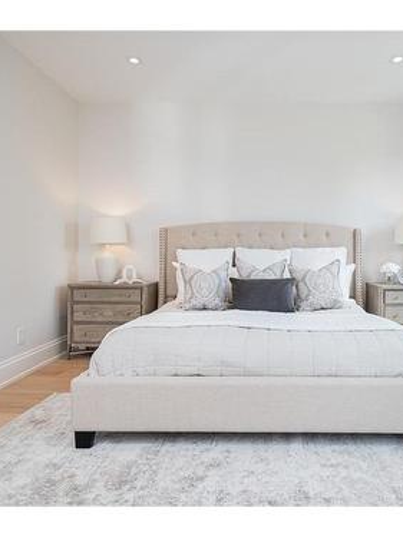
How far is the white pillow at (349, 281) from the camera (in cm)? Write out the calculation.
Edge pixels: (349, 263), (346, 299)
Actual size: about 33.1 cm
Apparent size = sqrt((349 - 346)^2 + (299 - 263)^2) = 36 px
Focal length: about 420 px
Distance from the camera = focal length * actual size / apparent size = 420 * 33.1 / 36 = 386.2 cm
